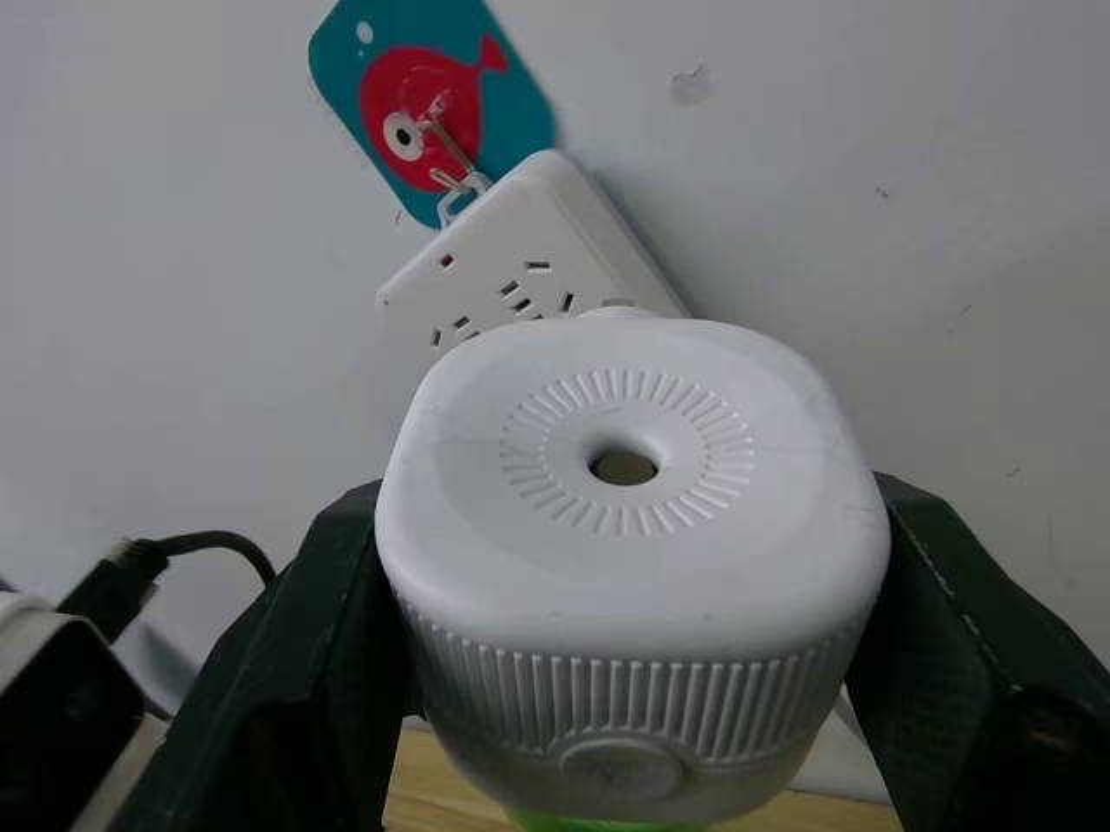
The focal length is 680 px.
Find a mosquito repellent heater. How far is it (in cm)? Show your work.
Position in the image: (633, 536)
Endpoints: (380, 552), (880, 580)
Apparent size = √((880 − 380)² + (580 − 552)²) = 501 px
Real size ≈ 4.9 cm
Depth = focal length × real size / apparent size = 680 × 4.9 / 501 = 6.7 cm
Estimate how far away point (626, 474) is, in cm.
8.8
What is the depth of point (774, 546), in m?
0.067
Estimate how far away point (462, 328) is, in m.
0.230
